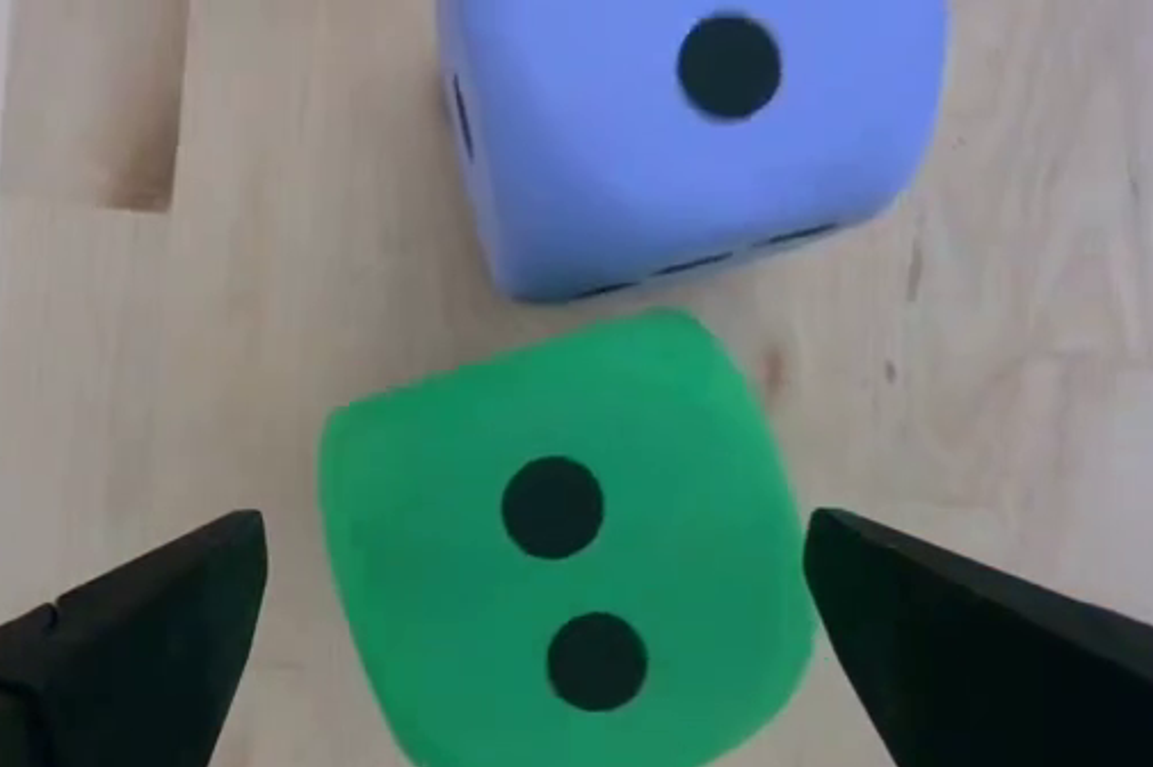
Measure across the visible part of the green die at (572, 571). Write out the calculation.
Actual size ~ 7.6 cm
Edge pixels: (354, 640), (792, 502)
Apparent size = sqrt((792 - 354)**2 + (640 - 502)**2) = 459 px
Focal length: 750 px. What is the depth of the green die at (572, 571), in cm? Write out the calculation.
Depth = focal length * actual size / apparent size = 750 * 7.6 / 459 = 12.4 cm
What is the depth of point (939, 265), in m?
0.202
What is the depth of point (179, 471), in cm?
20.3
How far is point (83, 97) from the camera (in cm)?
19.8
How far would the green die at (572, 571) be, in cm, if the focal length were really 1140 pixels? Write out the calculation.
Depth = focal length * actual size / apparent size = 1140 * 7.6 / 459 = 18.9 cm
